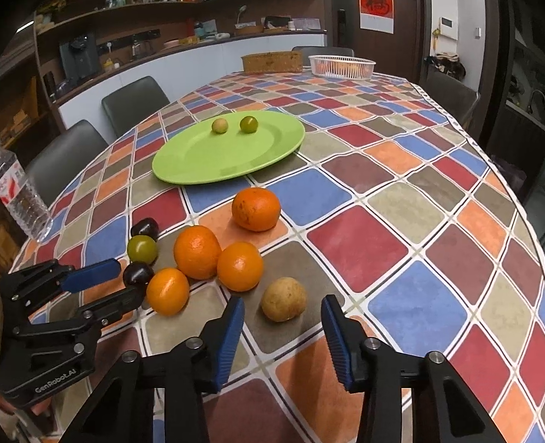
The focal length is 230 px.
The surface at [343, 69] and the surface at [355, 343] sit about 866 millimetres from each other.
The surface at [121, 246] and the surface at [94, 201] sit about 162 millimetres from each other.
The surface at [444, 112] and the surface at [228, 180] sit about 604 millimetres from each other.
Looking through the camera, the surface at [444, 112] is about 432 millimetres away.
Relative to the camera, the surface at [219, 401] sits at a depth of 103 millimetres.
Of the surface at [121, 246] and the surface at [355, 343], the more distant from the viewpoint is the surface at [121, 246].
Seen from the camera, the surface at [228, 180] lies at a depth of 255 millimetres.
